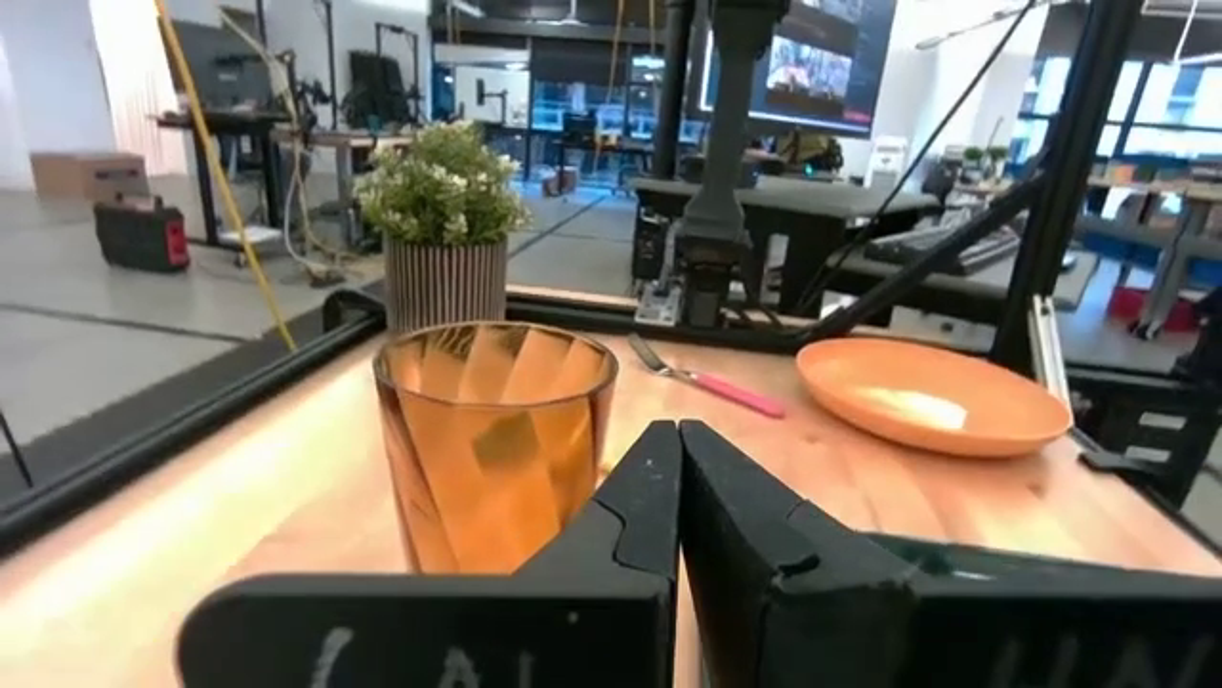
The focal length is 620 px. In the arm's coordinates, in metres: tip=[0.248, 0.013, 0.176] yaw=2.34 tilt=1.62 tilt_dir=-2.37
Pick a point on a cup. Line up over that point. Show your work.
Cup: pixel (493, 465)
Where the gripper would land: below the picture
Gap right in the picture ≈ -0.047 m
Gap up in the picture ≈ 0.082 m
Picture right, in the arm's axes = (cos(yaw), sin(yaw)) = (cos(2.34), sin(2.34)) = (-0.696, 0.718)
Picture up, in the arm's axes = (-sin(yaw), cos(yaw)) = (-0.718, -0.696)
Move = gap right × picture right + gap up × picture up = -0.047 × (-0.696, 0.718) + 0.082 × (-0.718, -0.696) = (-0.026, -0.091) m
New position = tip + move = (0.248, 0.013) + (-0.026, -0.091) = (0.222, -0.078) m
Distance to move = √((-0.026)² + (-0.091)²) = 0.095 m
Lined up before moving (within 0.02 m)? 0.095 ≥ 0.02, so no
